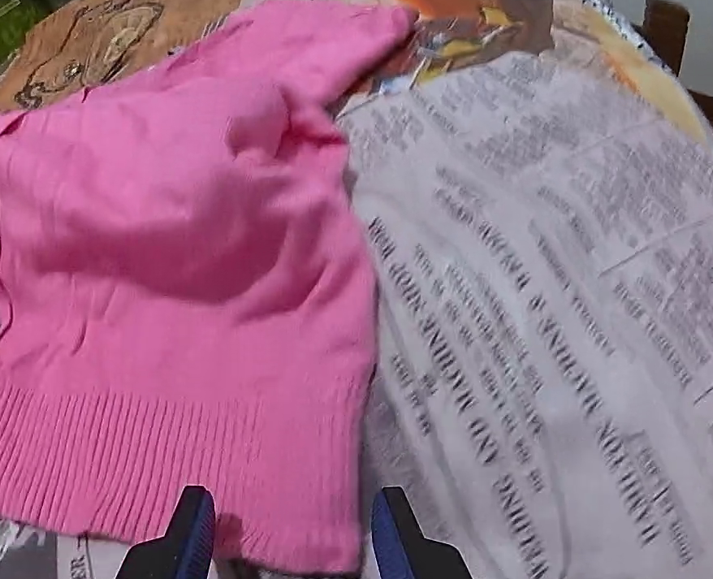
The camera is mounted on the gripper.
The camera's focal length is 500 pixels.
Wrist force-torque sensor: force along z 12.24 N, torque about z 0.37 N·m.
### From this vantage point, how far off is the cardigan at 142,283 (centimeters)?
about 16.2 cm

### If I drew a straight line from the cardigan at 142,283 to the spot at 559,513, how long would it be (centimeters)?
about 14.6 cm

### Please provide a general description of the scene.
A pink knitted garment with a ribbed lower band is spread out on a surface covered with newspaper-style print. Two dark gripper fingers are visible at the bottom edge of the image. Some brown and multicoloured printed areas appear towards the top.

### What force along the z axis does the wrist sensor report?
12.24 N

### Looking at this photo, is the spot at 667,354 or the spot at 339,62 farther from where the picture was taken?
the spot at 339,62

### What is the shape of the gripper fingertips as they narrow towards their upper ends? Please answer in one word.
Tapered

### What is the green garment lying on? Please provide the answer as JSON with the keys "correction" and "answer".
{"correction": "The garment is pink, not green.", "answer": "It is lying on a surface covered with a printed, newspaper-like pattern."}

